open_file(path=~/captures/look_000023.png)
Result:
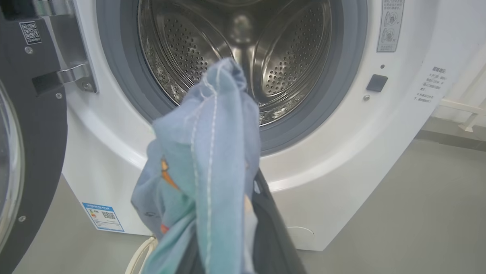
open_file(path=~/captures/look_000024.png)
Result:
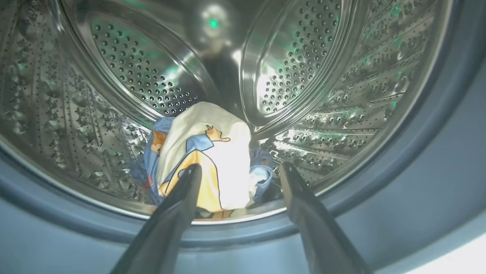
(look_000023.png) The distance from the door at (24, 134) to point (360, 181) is 46.9cm.
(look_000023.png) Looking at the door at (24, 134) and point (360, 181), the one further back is point (360, 181).
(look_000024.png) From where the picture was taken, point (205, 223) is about 21.1cm away.
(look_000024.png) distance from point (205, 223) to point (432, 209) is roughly 18.6cm
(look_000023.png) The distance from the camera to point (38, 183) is 22.7cm.
